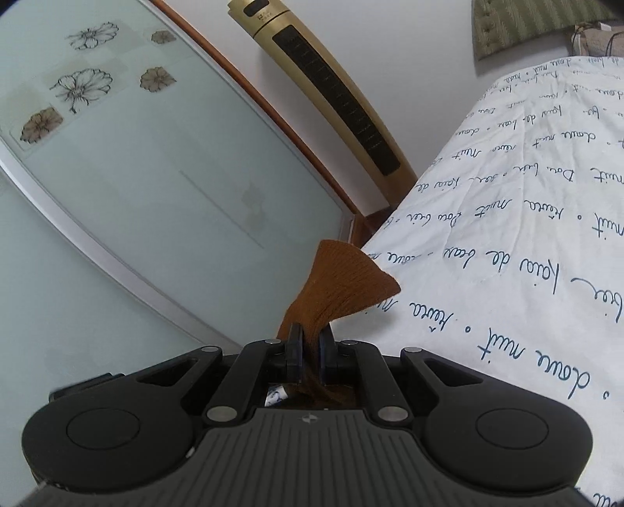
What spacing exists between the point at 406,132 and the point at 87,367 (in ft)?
3.903

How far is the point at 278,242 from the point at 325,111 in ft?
1.393

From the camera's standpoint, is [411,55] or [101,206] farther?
[411,55]

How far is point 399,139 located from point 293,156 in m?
0.415

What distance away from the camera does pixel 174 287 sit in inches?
22.36

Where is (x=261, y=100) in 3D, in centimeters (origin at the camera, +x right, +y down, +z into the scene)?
(-18.8, -61.7, 97.3)

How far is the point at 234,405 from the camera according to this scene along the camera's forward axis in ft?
0.200

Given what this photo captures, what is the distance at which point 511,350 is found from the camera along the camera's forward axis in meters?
0.184

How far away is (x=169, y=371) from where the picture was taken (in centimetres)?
7.5

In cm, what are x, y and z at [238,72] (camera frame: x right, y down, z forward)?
(-27.5, -72.2, 91.0)

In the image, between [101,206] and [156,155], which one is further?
[156,155]

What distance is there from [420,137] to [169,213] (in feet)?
3.003

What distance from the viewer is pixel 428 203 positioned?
370 mm

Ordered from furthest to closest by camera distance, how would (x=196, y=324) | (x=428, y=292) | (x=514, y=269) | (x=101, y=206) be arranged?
(x=196, y=324)
(x=101, y=206)
(x=428, y=292)
(x=514, y=269)

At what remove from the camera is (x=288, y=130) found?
3.437ft

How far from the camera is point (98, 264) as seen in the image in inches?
16.67

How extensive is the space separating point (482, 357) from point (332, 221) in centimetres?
96.3

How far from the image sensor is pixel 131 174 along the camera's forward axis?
529 mm

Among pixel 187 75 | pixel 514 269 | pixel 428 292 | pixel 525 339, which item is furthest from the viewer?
pixel 187 75

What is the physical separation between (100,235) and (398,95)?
0.995m

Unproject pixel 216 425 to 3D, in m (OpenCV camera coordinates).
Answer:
(-0.021, 0.036, 0.054)

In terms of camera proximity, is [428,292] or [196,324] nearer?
[428,292]

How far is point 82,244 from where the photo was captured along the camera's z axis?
40.1 centimetres
